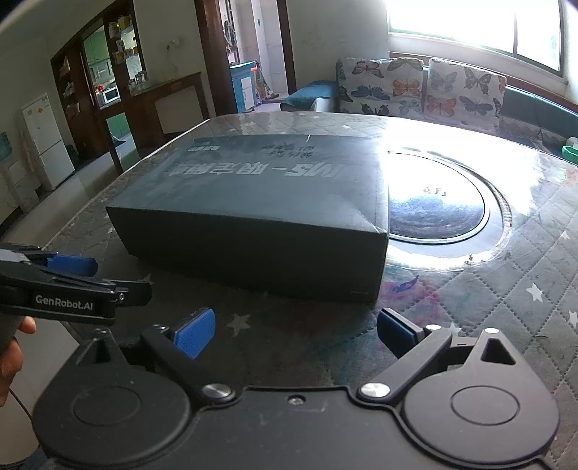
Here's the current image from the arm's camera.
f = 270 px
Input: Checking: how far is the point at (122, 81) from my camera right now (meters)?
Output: 2.329 meters
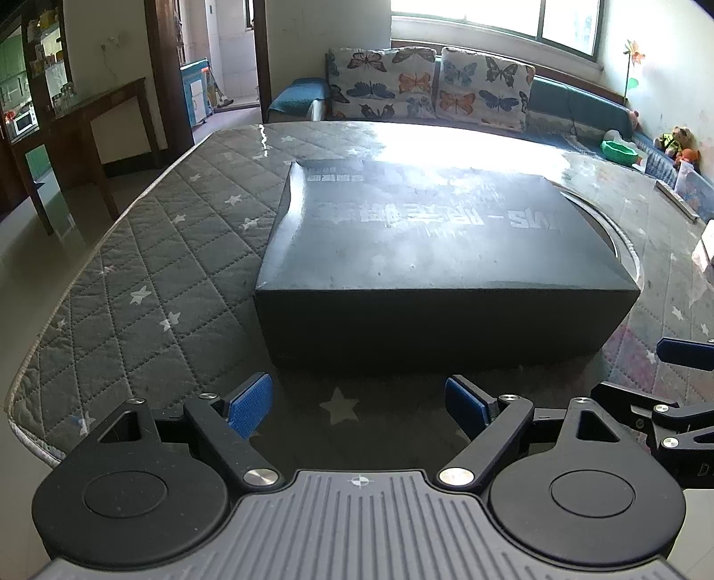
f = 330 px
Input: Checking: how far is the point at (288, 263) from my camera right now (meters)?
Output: 0.188 meters
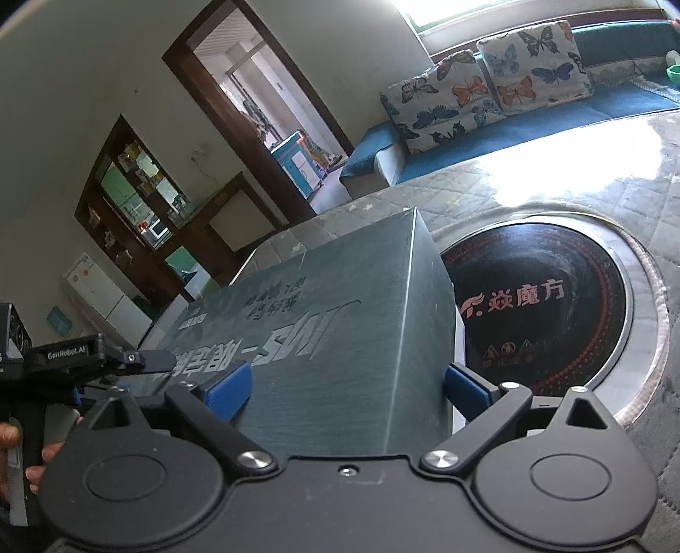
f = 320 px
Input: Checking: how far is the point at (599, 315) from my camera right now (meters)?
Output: 0.193 meters
